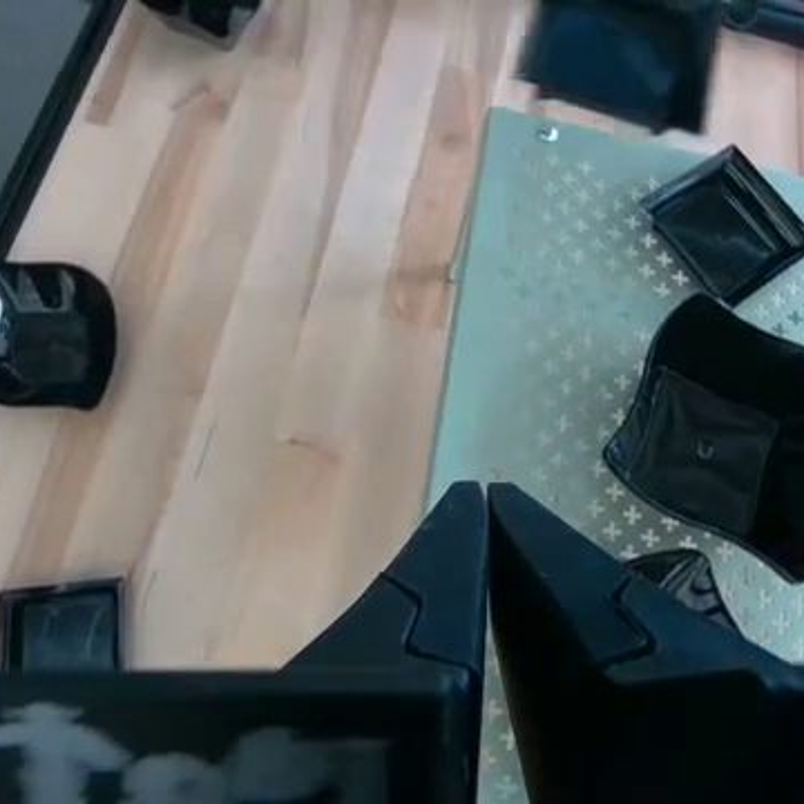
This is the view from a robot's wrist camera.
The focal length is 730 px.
**The small square plate at (61, 621) remains still. In the picture, must the black plate at (731, 226) travel down or up to get to it?**
Down

**Look at the small square plate at (61, 621): is the black plate at (731, 226) to its left or its right in the photo?**
Right

**Is the black plate at (731, 226) wider than what fits between fingers that open to 10cm?**
No

